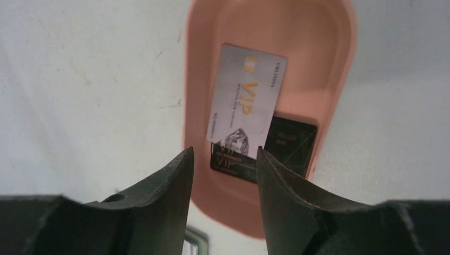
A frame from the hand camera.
Input: If you convert top-origin pixel y to y-up coordinates using y' = height - y, which has the larger y', the black VIP card seen at (291, 136) or the pale credit card seen at (250, 69)?
Output: the pale credit card
Input: Would a small leftward step of the gripper, as seen by the wrist camera, shrink its side-to-side gap to the black VIP card seen at (291, 136)?
Output: no
